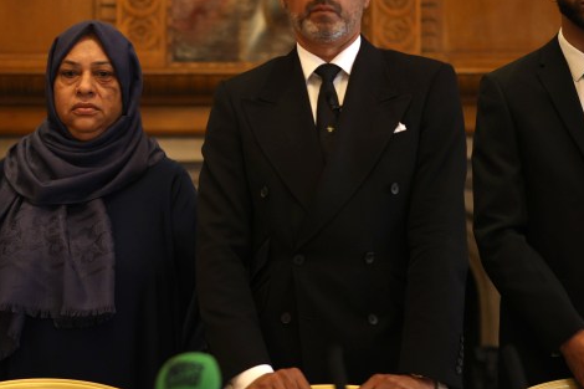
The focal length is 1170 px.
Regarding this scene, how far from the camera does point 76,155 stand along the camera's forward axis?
293 centimetres

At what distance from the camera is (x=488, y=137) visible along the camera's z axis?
3.00 metres

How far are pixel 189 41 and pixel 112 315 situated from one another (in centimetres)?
231

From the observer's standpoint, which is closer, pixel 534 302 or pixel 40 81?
pixel 534 302

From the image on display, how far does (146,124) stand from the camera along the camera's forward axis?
15.8 feet

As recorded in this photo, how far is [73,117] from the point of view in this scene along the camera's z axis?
297 cm

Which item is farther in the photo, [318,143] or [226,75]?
[226,75]

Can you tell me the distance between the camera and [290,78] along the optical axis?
282 cm

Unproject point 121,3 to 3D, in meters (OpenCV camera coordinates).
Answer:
(-0.72, -0.80, 4.87)

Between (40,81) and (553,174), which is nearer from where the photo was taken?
(553,174)

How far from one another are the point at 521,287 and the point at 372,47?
673mm

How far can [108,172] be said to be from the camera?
115 inches

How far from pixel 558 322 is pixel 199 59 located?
256 centimetres

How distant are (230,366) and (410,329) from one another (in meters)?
0.40

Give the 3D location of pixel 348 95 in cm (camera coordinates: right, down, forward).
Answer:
(13, -23, 274)

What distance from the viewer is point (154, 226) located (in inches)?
116

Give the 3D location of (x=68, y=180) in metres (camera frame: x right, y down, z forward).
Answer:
(-0.55, -0.03, 2.89)

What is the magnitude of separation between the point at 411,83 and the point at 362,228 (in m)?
0.38

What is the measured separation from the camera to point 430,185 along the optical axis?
8.84 ft

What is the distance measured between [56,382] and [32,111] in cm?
266

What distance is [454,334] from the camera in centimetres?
255
